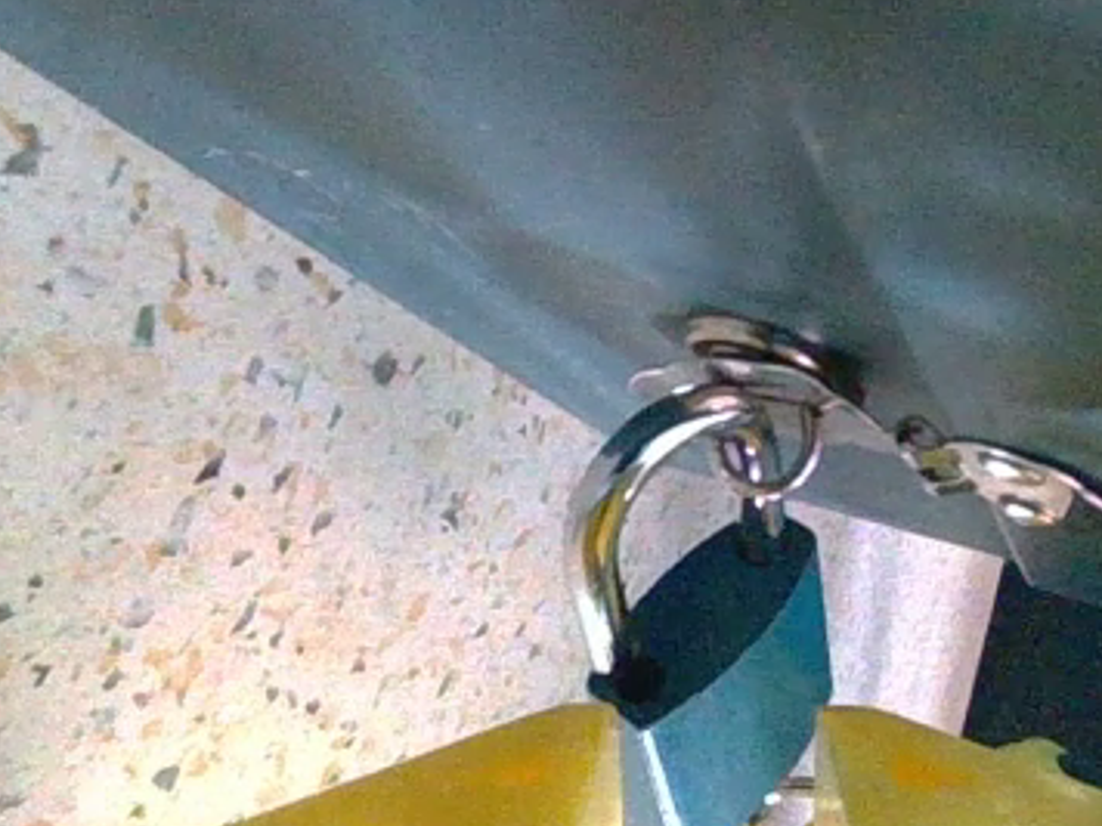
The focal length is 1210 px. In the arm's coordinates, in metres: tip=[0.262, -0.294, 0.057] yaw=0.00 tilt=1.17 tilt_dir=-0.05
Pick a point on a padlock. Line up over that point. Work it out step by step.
Padlock: pixel (716, 666)
Going straight down, the gripper lands at: (246, 600)
Offset right in the image ≈ 0.009 m
Offset up in the image ≈ 0.001 m
Image right, in the arm's axes = (cos(yaw), sin(yaw)) = (cos(0.00), sin(0.00)) = (1.000, 0.000)
Image up, in the arm's axes = (-sin(yaw), cos(yaw)) = (0.000, 1.000)
Move = offset right × image right + offset up × image up = 0.009 × (1.000, 0.000) + 0.001 × (0.000, 1.000) = (0.009, 0.001) m
New position = tip + move = (0.262, -0.294) + (0.009, 0.001) = (0.271, -0.293) m
Distance to move = √(0.009² + 0.001²) = 0.009 m
Already lined up (within 0.02 m)? 0.009 < 0.02, so yes
